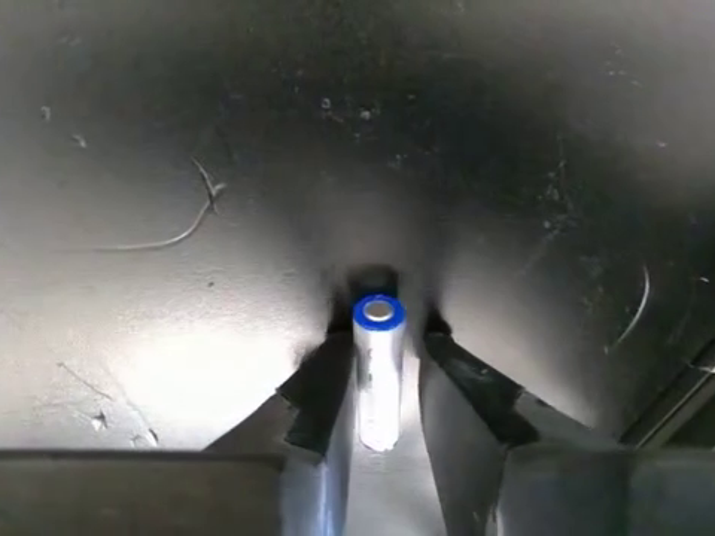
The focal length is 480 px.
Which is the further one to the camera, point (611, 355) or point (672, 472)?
point (611, 355)

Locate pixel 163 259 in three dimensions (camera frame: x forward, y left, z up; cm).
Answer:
(9.2, 3.8, 0.2)

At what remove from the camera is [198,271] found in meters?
0.094

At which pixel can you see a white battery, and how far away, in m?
(377, 371), 0.101 m

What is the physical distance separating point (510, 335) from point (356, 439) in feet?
0.157

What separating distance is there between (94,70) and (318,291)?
0.180 ft

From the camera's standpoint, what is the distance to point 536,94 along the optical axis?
3.13 inches

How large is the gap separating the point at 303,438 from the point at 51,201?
0.062 metres

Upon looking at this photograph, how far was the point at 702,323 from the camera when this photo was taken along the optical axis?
11.3cm

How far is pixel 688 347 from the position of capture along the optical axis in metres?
0.118

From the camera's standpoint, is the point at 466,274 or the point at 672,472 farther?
the point at 466,274

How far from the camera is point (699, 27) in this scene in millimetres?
75

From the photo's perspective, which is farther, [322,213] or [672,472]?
[322,213]

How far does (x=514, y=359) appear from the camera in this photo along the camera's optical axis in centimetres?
11.6

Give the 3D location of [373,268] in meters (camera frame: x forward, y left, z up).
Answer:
(0.098, -0.003, 0.000)

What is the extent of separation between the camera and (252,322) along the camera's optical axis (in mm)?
104

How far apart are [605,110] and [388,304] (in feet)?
0.167

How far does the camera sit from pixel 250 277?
0.096 metres
